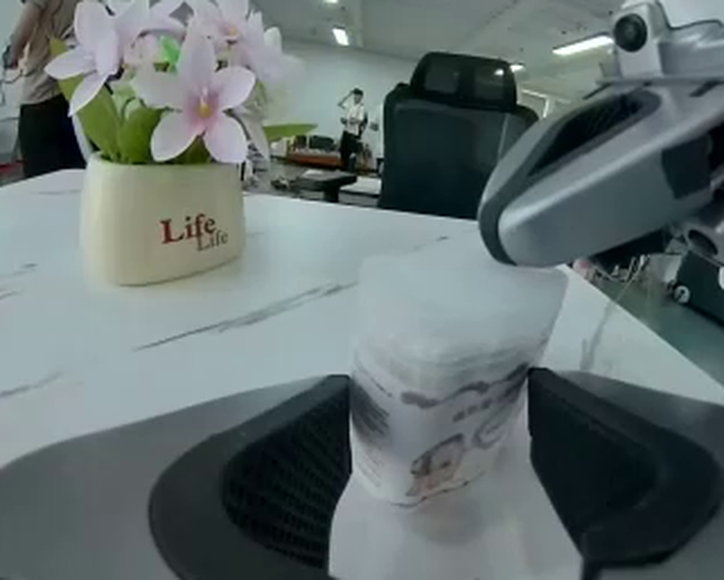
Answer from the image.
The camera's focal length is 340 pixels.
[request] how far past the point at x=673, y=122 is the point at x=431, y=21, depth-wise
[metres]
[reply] 3.476
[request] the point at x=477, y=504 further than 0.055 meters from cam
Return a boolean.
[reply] true
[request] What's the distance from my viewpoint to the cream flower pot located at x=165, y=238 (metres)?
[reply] 0.230
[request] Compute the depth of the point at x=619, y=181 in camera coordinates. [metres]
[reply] 0.075
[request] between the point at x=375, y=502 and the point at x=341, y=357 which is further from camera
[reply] point at x=341, y=357
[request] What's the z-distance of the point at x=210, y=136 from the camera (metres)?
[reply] 0.168
